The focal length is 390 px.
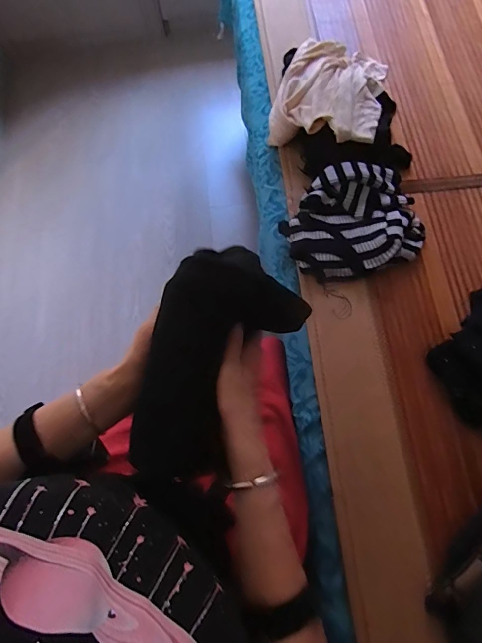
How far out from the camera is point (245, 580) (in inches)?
13.04

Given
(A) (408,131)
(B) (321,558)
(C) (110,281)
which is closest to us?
(B) (321,558)

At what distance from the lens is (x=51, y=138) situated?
4.868 ft

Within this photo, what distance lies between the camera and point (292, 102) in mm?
721

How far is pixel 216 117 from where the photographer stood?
4.689 feet

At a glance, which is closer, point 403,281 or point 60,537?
point 60,537

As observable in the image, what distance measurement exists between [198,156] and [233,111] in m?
0.203

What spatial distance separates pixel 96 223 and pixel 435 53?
3.893ft

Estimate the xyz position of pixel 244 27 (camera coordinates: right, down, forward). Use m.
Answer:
(0.009, -0.699, 0.916)

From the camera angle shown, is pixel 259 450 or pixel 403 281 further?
pixel 403 281

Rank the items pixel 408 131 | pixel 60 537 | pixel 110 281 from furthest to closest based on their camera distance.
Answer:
pixel 110 281, pixel 408 131, pixel 60 537

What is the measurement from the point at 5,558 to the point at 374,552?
488mm

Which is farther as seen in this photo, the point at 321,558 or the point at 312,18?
the point at 312,18

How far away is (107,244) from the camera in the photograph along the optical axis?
57.75 inches

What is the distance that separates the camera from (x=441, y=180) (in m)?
0.726

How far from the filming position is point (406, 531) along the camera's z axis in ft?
1.767

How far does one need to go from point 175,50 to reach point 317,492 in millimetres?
1836

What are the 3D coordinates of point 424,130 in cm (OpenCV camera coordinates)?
(37.0, -38.6, 77.7)

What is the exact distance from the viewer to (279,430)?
1.980ft

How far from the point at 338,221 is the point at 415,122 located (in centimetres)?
31.6

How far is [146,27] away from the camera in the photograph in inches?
64.03

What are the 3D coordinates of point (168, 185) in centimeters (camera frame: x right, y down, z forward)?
(-27.5, -51.7, 146.5)

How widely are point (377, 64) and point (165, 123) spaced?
885 mm
